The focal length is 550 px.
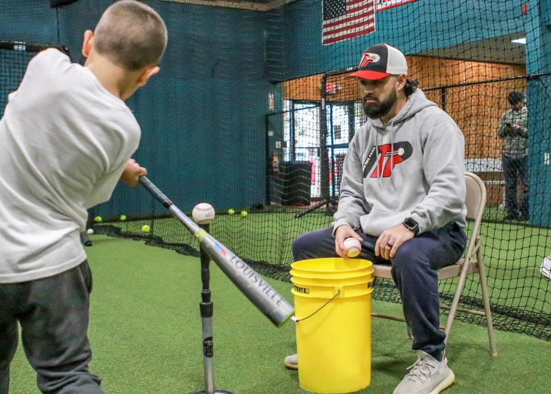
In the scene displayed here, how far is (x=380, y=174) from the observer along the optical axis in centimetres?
242

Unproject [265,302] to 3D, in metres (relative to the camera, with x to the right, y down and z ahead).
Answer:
(-0.02, 0.26, 1.33)

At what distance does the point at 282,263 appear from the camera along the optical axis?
470 centimetres

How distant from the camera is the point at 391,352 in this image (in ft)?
8.23

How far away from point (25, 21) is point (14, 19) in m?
0.15

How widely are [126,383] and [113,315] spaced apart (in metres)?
1.05

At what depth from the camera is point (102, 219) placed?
8453 mm

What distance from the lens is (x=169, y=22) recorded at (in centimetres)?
902

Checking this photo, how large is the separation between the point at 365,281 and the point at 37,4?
790 cm

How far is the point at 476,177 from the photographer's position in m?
2.42

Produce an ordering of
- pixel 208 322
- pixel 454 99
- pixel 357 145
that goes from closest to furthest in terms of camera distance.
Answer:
1. pixel 208 322
2. pixel 357 145
3. pixel 454 99

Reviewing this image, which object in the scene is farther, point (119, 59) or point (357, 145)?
point (357, 145)

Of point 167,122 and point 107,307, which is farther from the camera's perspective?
point 167,122

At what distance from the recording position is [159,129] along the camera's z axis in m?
8.98

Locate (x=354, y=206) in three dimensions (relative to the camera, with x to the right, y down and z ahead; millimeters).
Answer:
(363, 43, 2525)

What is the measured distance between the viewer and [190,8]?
9.23 metres

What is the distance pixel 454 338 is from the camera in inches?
106

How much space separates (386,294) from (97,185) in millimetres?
2530

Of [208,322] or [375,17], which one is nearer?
[208,322]

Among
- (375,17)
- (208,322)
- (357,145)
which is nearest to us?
(208,322)

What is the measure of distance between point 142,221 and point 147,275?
14.3 ft

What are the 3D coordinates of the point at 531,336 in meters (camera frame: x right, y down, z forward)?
(1.22, 0.67, 2.65)

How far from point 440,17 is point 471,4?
0.43m
